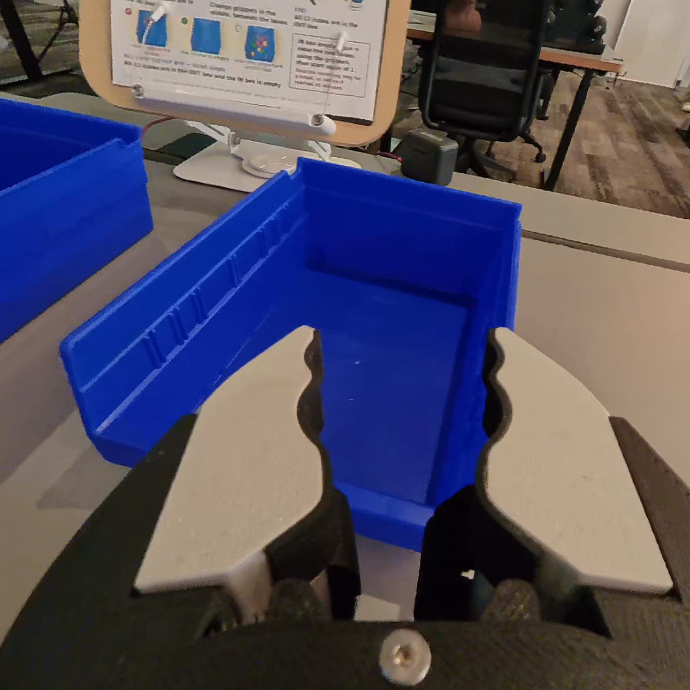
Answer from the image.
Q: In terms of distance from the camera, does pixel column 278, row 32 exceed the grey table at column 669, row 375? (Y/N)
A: Y
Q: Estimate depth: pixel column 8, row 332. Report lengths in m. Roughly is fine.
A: around 0.38 m
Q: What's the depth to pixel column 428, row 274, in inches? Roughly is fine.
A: around 17 in
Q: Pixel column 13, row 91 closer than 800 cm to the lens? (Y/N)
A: Y
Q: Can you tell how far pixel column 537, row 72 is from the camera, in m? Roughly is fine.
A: around 1.89 m
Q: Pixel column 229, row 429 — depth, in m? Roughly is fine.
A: around 0.09 m
